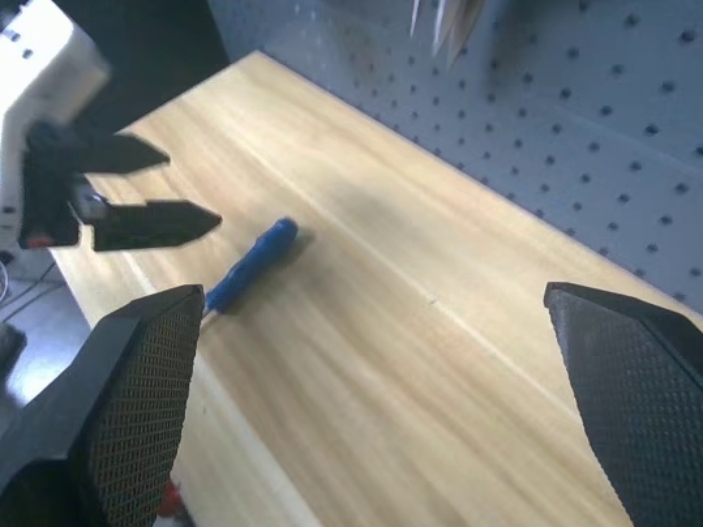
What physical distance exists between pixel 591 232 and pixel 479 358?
4.36 inches

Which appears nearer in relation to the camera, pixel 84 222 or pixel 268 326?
pixel 84 222

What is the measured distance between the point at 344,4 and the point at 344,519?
1.174ft

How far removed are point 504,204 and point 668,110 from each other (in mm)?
145

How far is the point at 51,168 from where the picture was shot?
248 millimetres

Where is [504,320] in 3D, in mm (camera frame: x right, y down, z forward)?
(96, 36, 331)

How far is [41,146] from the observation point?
0.792ft

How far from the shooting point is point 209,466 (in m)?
0.305

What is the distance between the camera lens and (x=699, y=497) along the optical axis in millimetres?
66

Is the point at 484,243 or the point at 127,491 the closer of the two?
the point at 127,491

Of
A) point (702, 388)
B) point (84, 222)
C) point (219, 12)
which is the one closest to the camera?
point (702, 388)

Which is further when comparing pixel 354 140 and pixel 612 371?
pixel 354 140

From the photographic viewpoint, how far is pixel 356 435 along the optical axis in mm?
308

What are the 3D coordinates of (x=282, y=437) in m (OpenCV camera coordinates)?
(-0.042, 0.106, 0.313)

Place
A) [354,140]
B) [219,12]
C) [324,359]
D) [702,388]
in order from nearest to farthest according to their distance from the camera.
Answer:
[702,388] < [324,359] < [354,140] < [219,12]

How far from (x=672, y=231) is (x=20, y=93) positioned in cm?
34.1

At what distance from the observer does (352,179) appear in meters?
0.428

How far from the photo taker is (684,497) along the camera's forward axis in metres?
0.069

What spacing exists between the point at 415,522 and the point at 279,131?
35.1cm

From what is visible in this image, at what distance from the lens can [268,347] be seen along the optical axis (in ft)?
1.143

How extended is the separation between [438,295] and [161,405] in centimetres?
28.3

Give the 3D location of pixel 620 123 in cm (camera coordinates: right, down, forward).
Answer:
(13.9, -7.3, 27.1)

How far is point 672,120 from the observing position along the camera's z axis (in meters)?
0.248
